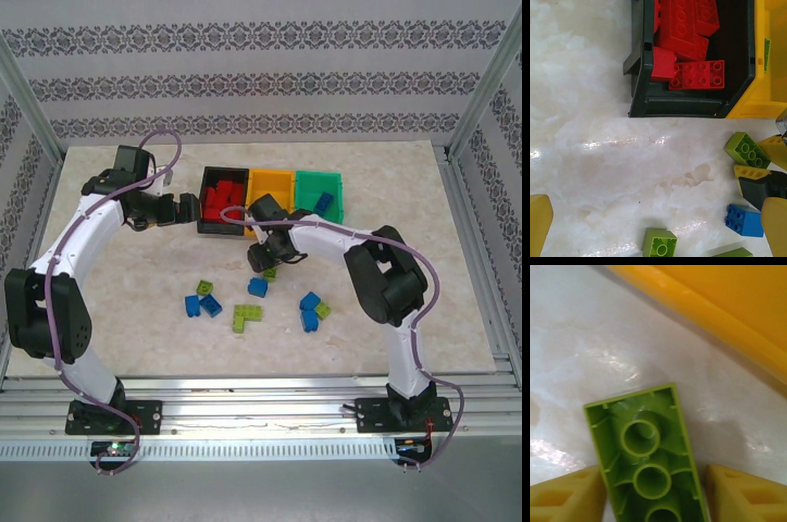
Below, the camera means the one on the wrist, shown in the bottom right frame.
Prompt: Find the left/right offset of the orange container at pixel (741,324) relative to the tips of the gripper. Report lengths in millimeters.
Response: 21 mm right to line up with the orange container at pixel (741,324).

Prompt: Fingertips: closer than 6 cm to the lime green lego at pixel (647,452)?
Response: Yes

